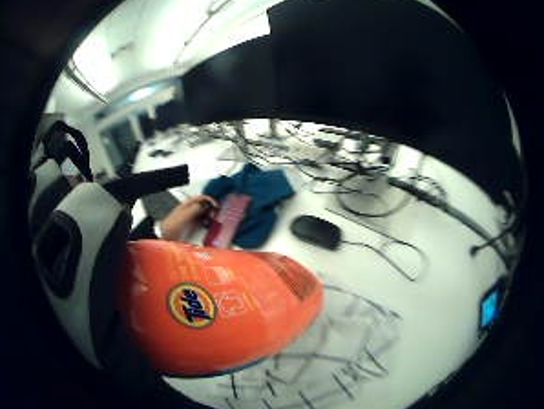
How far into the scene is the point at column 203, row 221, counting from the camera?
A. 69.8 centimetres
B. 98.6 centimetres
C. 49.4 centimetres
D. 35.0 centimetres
D
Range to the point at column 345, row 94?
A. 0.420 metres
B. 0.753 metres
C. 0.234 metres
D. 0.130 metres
C
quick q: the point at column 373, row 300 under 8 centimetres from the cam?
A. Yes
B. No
B
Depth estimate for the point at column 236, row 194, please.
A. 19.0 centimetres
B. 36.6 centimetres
B
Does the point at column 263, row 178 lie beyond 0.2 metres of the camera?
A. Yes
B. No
A
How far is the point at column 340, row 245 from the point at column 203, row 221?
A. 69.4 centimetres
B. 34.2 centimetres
B
